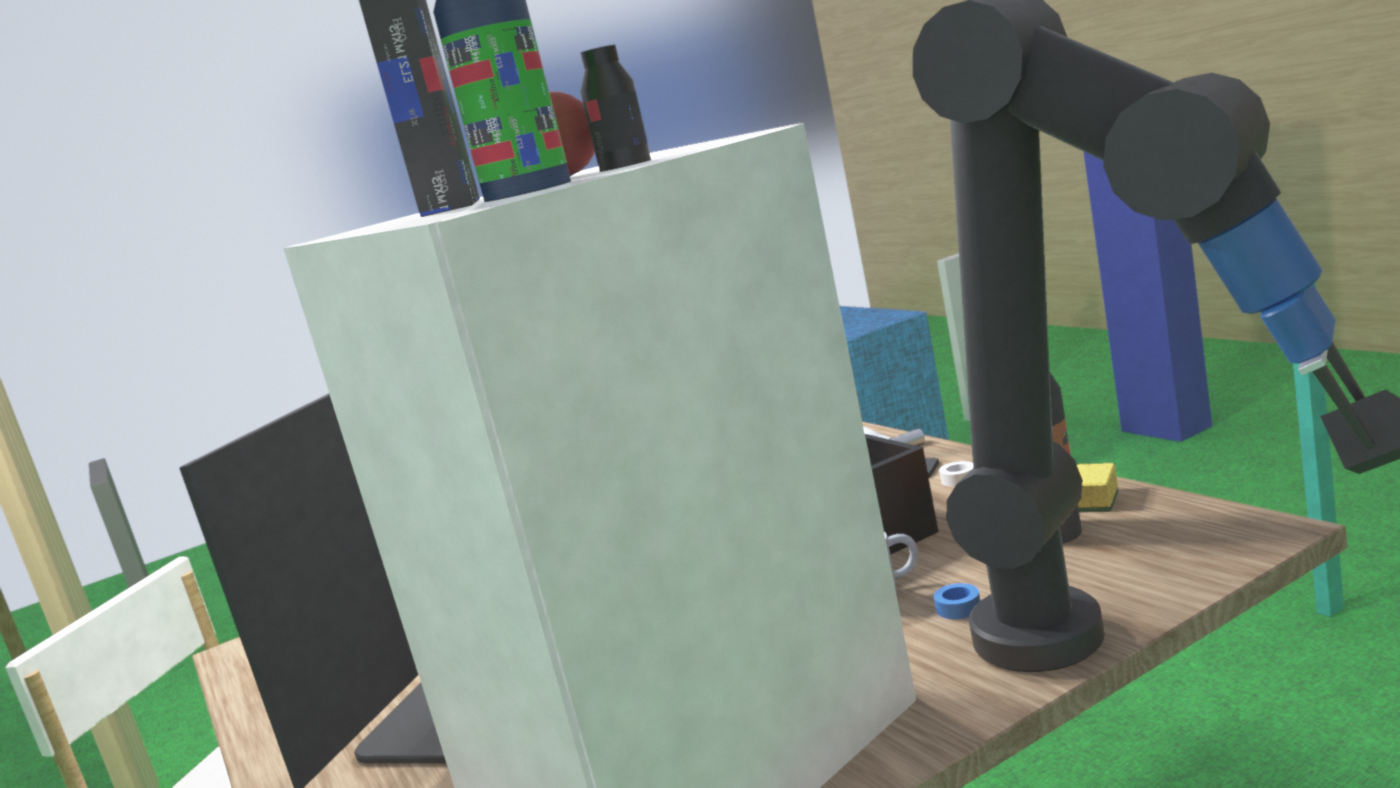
- range to the spot at column 704, row 529: 89.2 cm
- farther-by the spot at column 1313, row 676 vs the spot at column 469, row 745: 151.5 cm
- distant one of the spot at column 1208, row 59, the block near column 1378, row 427: the spot at column 1208, row 59
- Euclidean the bottle near column 612, row 110–the block near column 1378, row 427: 66.1 cm
- distance from camera to the spot at column 916, row 656: 118.2 cm
- sensor-to-bottle near column 612, row 110 distance: 90.9 cm
- depth at the spot at column 454, row 764: 97.4 cm
